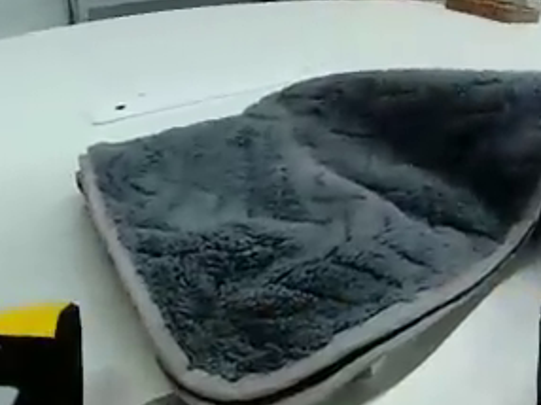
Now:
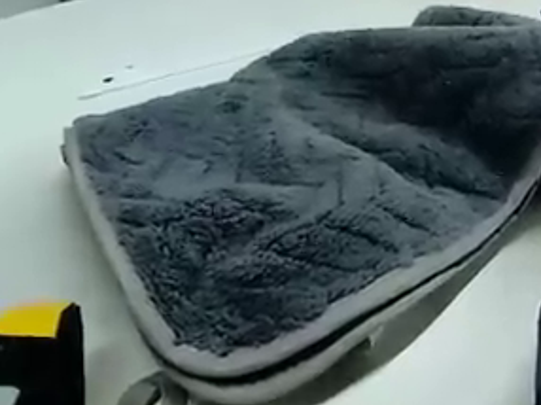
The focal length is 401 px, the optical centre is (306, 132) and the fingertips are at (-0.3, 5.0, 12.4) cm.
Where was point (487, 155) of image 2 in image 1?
[487, 197]
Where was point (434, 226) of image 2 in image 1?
[435, 263]
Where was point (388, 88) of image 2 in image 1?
[396, 129]
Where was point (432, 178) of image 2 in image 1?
[434, 218]
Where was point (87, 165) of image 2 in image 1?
[103, 193]
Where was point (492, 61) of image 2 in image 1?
[495, 106]
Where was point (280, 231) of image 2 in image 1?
[290, 266]
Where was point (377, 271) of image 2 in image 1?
[380, 305]
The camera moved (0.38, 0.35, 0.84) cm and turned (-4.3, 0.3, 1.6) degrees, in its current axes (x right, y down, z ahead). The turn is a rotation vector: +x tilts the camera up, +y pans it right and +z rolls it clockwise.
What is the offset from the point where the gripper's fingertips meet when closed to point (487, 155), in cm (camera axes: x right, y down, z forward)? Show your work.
Match in image 1: (487, 197)
Lens distortion: too large to triangulate
Depth ≈ 17.8 cm
Right of the camera ≈ 8.7 cm
Down from the camera ≈ 1.1 cm
Offset = (right, down, depth) − fingertips = (8.7, 1.1, 17.8) − (-0.3, 5.0, 12.4) = (9.0, -3.9, 5.4) cm
Is that point where the fingertips would close? no
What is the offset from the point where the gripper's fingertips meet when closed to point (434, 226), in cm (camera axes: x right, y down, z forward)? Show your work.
Match in image 1: (435, 263)
Lens distortion: too large to triangulate
Depth ≈ 15.1 cm
Right of the camera ≈ 5.1 cm
Down from the camera ≈ 3.7 cm
Offset = (right, down, depth) − fingertips = (5.1, 3.7, 15.1) − (-0.3, 5.0, 12.4) = (5.4, -1.3, 2.7) cm
Is that point where the fingertips would close? no
